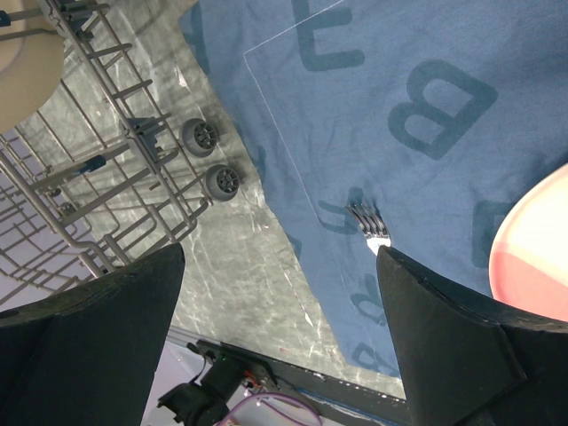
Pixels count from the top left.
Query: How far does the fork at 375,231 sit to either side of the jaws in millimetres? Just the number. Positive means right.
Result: 73
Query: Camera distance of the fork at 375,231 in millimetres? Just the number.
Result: 280
